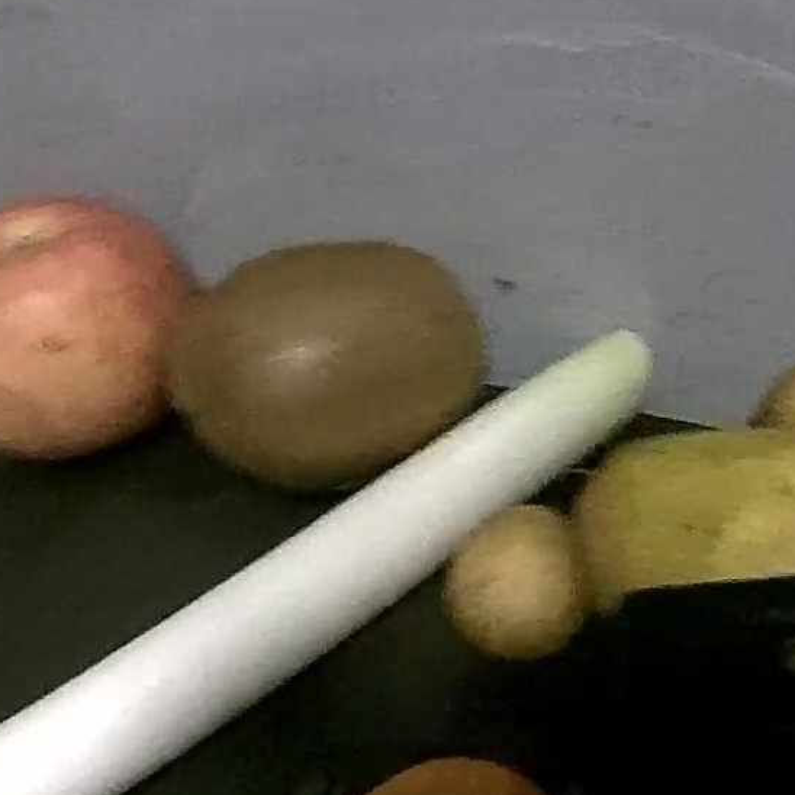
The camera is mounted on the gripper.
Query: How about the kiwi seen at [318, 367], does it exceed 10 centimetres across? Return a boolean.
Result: False
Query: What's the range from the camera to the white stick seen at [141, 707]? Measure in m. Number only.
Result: 0.19
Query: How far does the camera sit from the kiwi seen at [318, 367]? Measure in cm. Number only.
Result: 22
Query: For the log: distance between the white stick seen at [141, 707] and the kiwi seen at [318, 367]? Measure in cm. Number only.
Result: 8
